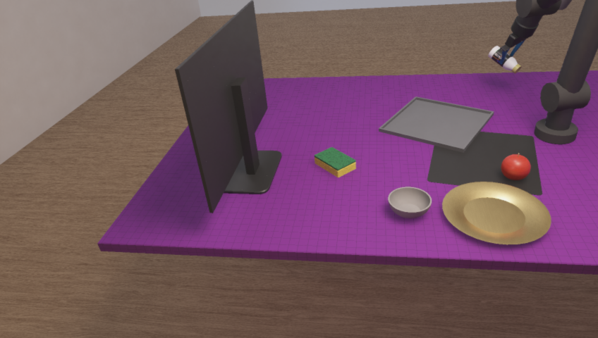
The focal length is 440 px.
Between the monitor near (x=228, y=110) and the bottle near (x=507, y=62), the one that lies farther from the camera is the bottle.
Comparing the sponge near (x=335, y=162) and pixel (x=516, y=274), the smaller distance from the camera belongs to the sponge near (x=335, y=162).
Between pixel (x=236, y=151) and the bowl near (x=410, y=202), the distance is forty-seven centimetres.
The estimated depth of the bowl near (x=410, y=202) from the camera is one hundred ten centimetres.
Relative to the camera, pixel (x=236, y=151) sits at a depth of one hundred seventeen centimetres.
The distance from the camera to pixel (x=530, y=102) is one hundred fifty-one centimetres.
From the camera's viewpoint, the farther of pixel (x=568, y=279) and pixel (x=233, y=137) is pixel (x=568, y=279).
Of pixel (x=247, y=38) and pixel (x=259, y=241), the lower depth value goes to pixel (x=259, y=241).
